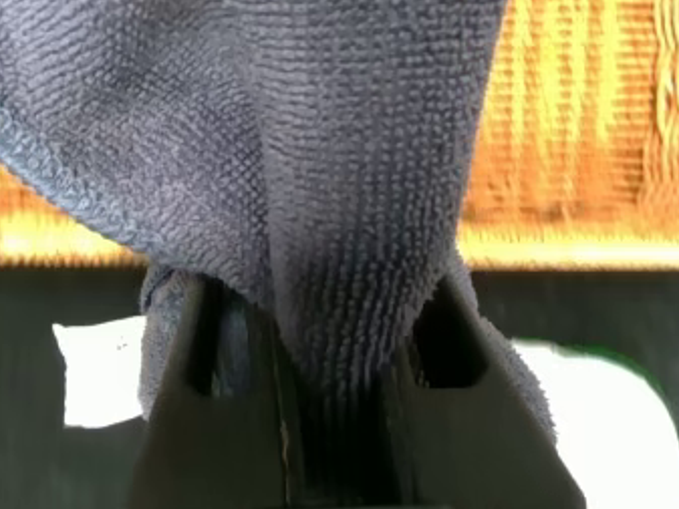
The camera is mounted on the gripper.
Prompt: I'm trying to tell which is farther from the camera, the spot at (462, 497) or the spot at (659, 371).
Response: the spot at (659, 371)

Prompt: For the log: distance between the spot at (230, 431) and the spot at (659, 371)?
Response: 0.302m

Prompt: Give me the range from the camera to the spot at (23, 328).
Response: 0.240m

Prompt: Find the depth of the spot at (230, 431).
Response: 0.077m

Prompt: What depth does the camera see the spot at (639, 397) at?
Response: 0.279m

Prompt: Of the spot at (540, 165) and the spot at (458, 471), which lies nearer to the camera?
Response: the spot at (458, 471)

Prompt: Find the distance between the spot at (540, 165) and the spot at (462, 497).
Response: 0.242m

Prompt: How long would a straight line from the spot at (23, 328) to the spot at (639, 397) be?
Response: 0.244m

